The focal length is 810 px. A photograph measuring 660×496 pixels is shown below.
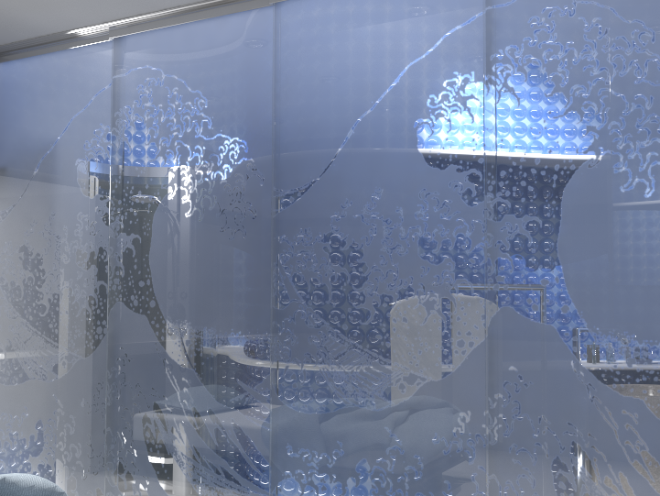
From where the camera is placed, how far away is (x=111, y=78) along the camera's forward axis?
4.49m

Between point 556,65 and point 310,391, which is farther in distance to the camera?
point 310,391

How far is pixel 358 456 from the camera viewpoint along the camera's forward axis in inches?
142

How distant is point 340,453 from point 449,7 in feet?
6.60

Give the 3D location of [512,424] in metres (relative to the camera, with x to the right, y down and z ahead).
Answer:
(0.73, 0.71, 3.27)

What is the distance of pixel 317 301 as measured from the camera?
3.75 metres

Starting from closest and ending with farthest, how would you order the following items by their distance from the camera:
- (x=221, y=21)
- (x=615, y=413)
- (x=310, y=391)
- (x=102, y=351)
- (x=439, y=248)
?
(x=615, y=413) → (x=439, y=248) → (x=310, y=391) → (x=221, y=21) → (x=102, y=351)

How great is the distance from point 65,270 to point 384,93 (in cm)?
215

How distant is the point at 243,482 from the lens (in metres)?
3.91

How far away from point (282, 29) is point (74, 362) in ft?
7.09

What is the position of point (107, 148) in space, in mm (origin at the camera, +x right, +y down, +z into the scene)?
(-1237, -555, 4479)

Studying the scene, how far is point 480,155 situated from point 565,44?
1.78 ft

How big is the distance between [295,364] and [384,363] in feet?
1.49

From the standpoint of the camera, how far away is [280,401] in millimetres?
3809

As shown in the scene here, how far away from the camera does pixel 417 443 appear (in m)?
3.48

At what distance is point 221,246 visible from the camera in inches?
159

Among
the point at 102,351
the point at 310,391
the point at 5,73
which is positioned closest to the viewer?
the point at 310,391

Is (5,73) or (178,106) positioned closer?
(178,106)

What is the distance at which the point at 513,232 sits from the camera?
10.9ft

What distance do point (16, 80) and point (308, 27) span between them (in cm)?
206

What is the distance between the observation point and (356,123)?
3.70 m

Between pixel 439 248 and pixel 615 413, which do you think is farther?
pixel 439 248

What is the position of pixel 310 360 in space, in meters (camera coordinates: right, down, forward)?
(-0.09, 0.52, 3.74)
